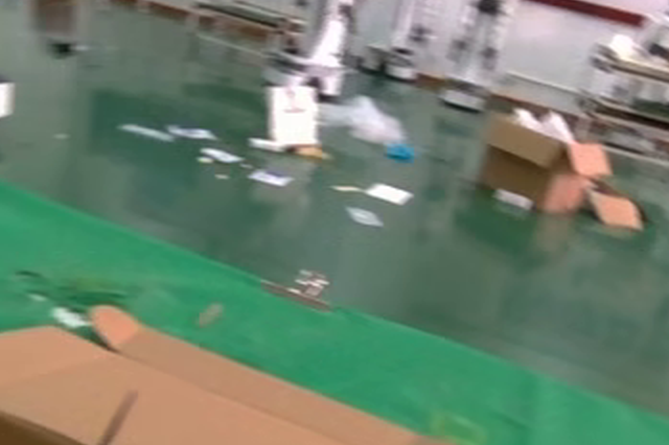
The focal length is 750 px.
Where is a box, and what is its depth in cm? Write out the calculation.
Position in the image: (533, 165)
Opposite edges: (485, 149), (586, 183)
Size in pixels = sqrt((586 - 485)^2 + (183 - 149)^2) = 107 px
True size: about 56.0 cm
Depth = focal length * true size / size in pixels = 750 * 56.0 / 107 = 392.5 cm
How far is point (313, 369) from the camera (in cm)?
62.5
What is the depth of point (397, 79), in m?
5.69
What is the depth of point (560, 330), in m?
2.84
